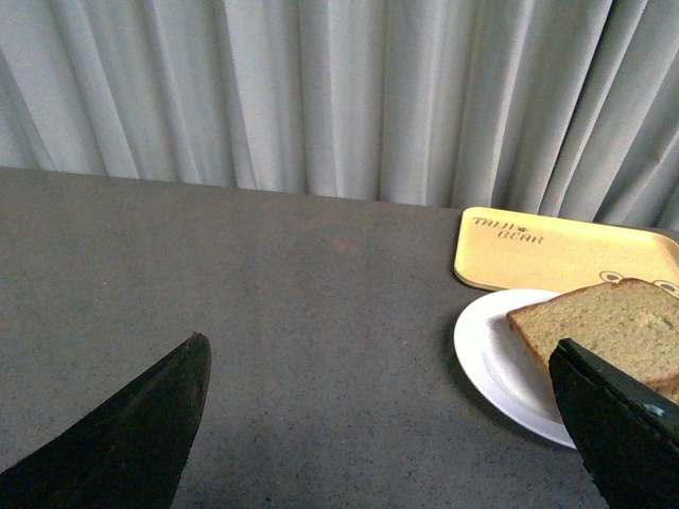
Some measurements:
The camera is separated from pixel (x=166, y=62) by 665 mm.
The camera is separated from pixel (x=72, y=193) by 792 mm.
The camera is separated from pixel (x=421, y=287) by 536 mm.
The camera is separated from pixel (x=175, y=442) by 85 mm.
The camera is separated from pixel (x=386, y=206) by 763 mm.
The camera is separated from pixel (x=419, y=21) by 580 mm.
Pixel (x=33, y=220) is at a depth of 690 mm.
